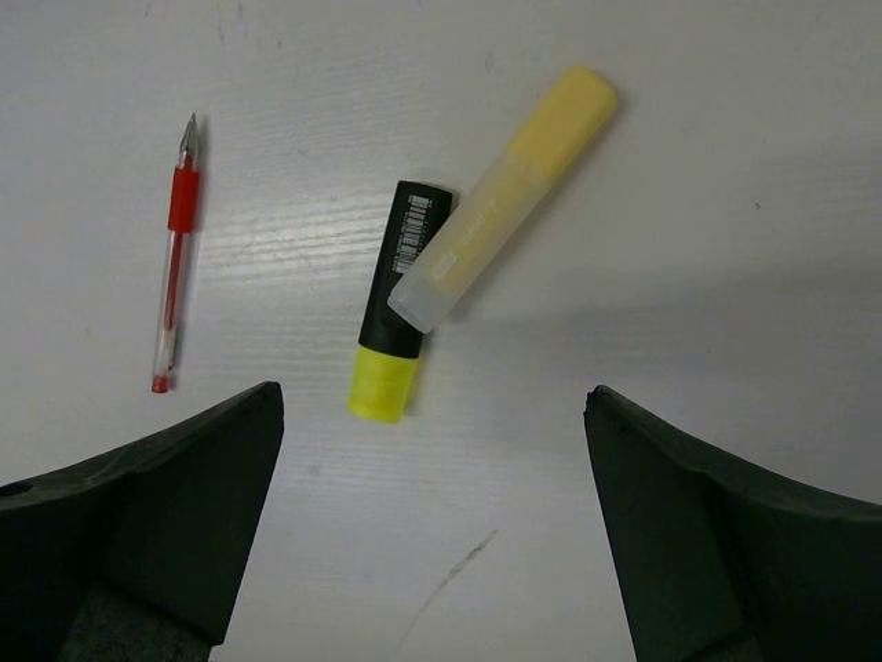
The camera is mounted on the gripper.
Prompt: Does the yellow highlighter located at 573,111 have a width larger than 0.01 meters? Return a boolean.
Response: true

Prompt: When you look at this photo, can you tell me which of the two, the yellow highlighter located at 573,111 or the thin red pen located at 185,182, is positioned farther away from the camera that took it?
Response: Comparing the thin red pen located at 185,182 and the yellow highlighter located at 573,111, the more distant object is the thin red pen.

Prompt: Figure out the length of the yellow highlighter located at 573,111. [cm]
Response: Along its longest axis, the yellow highlighter located at 573,111 measures 11.7 centimeters.

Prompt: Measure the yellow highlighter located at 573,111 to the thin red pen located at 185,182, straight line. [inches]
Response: Measured in 3D, the distance from the yellow highlighter located at 573,111 to the thin red pen located at 185,182 is 6.9 inches.

